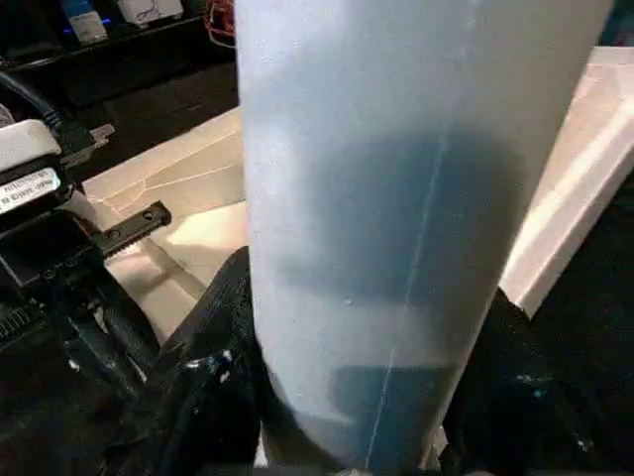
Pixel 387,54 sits 0.040 metres from the camera.
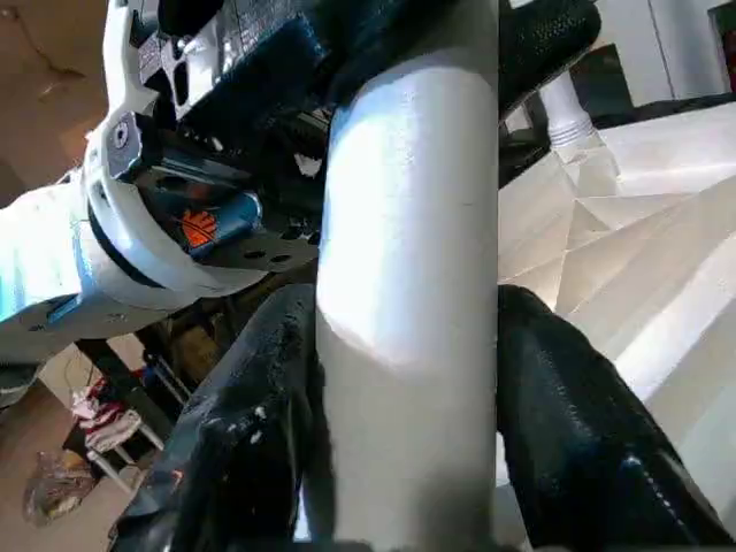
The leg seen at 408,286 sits 0.080 metres from the camera.
